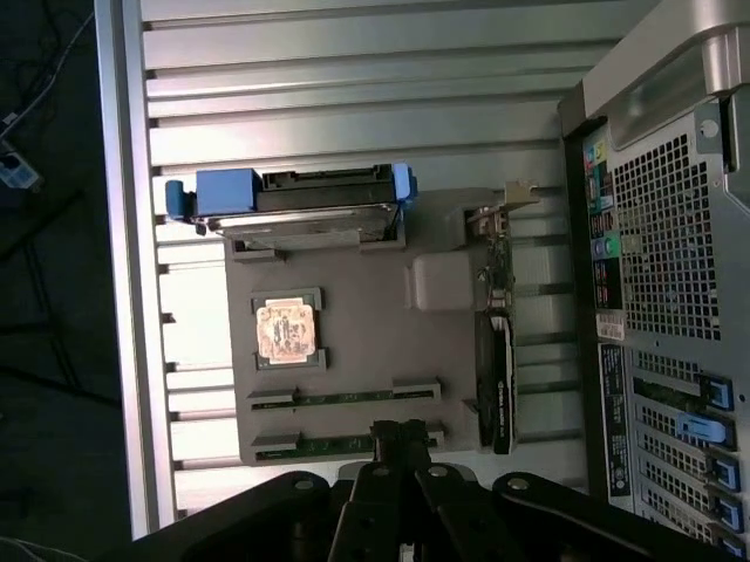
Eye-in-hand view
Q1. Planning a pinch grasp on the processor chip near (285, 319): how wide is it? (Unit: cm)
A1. Looks like 4.3 cm.

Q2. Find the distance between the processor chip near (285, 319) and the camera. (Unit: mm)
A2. Estimated at 349 mm.

